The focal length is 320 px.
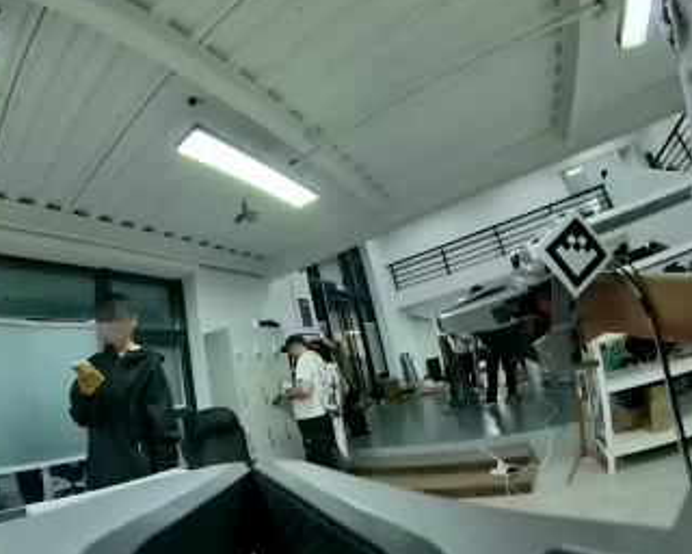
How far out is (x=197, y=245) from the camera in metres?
3.469

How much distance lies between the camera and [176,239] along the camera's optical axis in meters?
3.216

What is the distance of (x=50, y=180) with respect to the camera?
173.9cm

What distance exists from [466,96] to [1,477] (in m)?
4.742

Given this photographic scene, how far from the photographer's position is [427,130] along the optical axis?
2771 mm

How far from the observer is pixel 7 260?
186.1 cm

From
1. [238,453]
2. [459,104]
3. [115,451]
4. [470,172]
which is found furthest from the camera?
[470,172]

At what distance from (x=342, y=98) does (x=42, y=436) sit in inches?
138.46

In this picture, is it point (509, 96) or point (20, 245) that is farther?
point (509, 96)

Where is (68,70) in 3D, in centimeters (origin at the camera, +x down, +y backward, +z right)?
(-114.5, -114.5, -135.6)

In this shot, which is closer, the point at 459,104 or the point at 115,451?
the point at 115,451

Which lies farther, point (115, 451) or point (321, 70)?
point (321, 70)

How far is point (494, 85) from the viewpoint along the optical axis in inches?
94.50

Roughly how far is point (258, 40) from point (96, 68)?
2.911 ft

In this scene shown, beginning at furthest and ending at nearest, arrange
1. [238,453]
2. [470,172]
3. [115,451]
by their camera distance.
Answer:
[470,172]
[238,453]
[115,451]

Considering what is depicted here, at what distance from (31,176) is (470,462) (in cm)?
444.1

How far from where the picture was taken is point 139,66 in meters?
1.349

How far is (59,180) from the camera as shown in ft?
5.857

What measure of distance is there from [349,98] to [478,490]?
3149mm

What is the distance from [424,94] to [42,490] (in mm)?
4367

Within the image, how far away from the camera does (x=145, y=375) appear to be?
1.302m

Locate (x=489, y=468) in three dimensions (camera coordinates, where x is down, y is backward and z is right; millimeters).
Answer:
(1668, -2685, 1373)

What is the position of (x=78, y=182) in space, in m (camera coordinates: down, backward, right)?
(-0.783, -1.907, -1.987)
